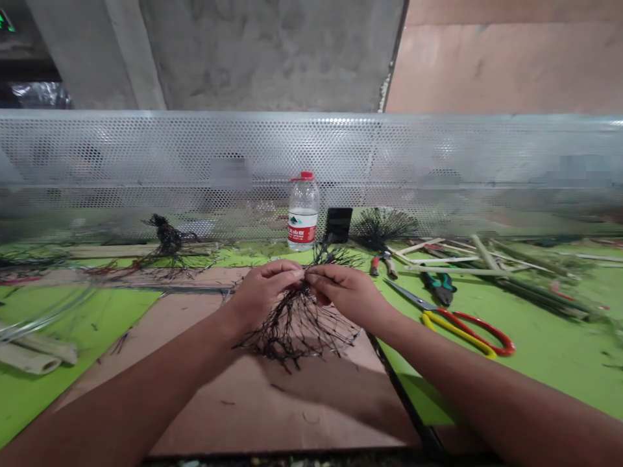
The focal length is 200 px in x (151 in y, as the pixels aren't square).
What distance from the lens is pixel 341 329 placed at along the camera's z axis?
0.363 metres

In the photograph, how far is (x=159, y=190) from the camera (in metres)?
1.114

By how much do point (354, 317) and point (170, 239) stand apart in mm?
550

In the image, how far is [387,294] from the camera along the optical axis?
1.540ft

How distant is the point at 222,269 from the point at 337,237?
538mm

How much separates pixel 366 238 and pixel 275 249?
31.7 centimetres

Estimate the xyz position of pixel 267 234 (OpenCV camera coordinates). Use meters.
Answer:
(-0.182, 0.008, 0.810)

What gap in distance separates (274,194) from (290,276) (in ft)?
2.904

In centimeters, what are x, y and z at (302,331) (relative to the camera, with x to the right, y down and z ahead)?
(-1.7, 22.6, 35.4)

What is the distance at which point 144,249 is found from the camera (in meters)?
0.611

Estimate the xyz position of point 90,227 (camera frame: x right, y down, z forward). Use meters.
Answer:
(-0.974, -0.033, 0.782)

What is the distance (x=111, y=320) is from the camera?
1.120ft

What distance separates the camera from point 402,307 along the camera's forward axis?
434 millimetres

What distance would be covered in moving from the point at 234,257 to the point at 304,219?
0.267 metres

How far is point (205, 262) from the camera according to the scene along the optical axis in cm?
56.9

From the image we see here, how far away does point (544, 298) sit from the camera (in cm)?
50.9

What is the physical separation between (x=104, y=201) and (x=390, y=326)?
1.777 m

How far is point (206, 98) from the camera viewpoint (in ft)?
6.011
